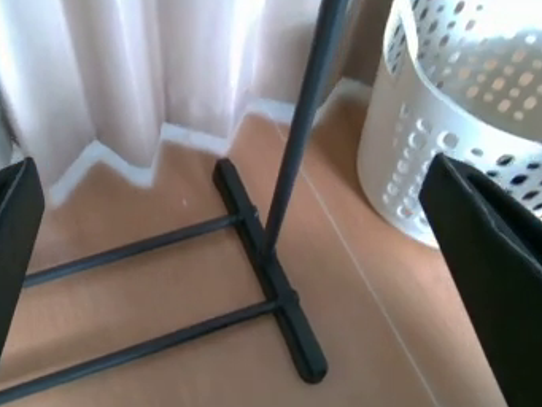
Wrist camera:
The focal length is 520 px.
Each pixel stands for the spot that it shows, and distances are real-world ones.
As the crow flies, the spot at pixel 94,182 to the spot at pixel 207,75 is 0.291 metres.
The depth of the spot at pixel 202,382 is 0.765 metres.
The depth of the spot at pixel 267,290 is 0.848 metres.
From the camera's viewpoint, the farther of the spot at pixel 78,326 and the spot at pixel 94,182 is the spot at pixel 94,182.
